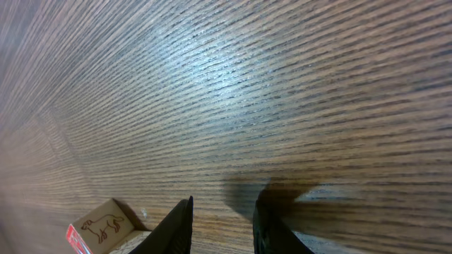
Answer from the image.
need to line up on the dog drawing at (97,226), how much each way
(in meters) Leave out the unit. Count right and down as positive.
[-0.083, 0.051]

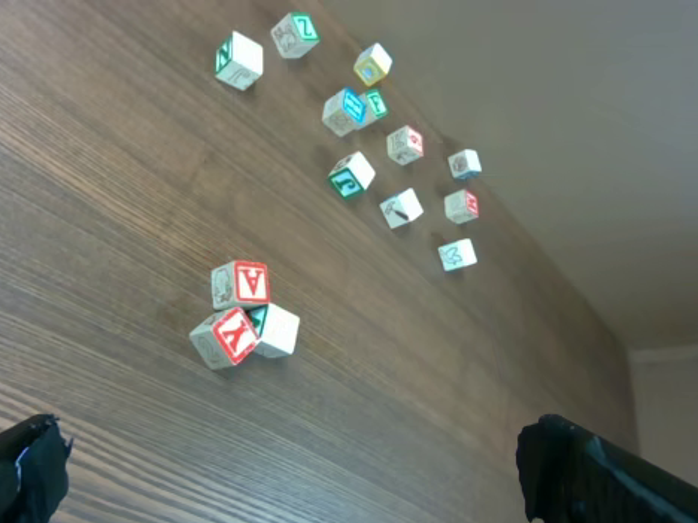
need to line up on the cube at (237,61), how much each way
(in meters) Leave out the unit. Count right and down as positive.
[-0.051, -0.051]

